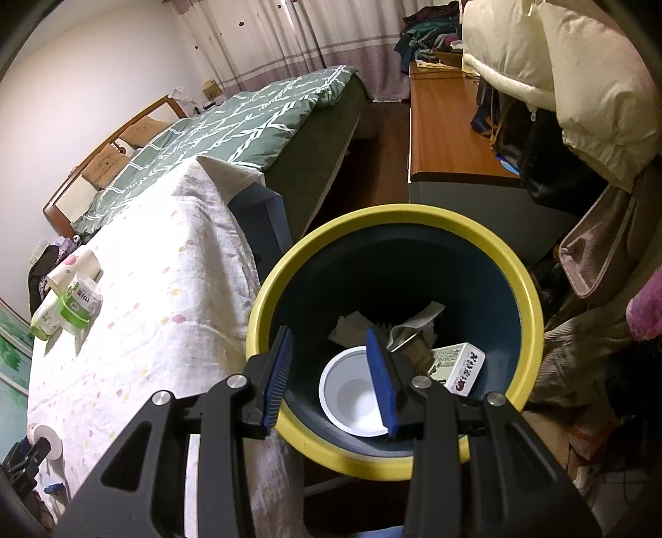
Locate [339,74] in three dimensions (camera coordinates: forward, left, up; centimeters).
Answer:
(132.1, -7.5, 131.0)

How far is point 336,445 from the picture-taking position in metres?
0.14

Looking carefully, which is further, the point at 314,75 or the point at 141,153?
the point at 141,153

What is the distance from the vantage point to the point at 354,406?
0.23 metres

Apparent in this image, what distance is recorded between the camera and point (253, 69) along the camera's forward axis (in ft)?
7.22

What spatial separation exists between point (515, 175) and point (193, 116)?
11.189 feet

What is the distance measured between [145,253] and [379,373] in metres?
0.28

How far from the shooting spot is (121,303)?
20.0cm

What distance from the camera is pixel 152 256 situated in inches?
8.81

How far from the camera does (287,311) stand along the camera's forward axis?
0.23m

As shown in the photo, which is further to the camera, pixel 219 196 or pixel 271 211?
pixel 271 211

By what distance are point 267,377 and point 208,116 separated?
234.0cm

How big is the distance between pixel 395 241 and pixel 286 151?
726 mm

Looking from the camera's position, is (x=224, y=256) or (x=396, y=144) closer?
(x=224, y=256)

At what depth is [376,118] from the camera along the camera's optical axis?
209.6 centimetres

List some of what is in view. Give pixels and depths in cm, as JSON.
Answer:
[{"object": "yellow-rimmed bin", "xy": [534, 306], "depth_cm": 13.9}, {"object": "white cup", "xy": [352, 393], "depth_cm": 24.2}]

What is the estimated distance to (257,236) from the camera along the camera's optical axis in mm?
516

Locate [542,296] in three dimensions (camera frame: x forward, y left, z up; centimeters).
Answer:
(42.4, -48.9, -5.7)
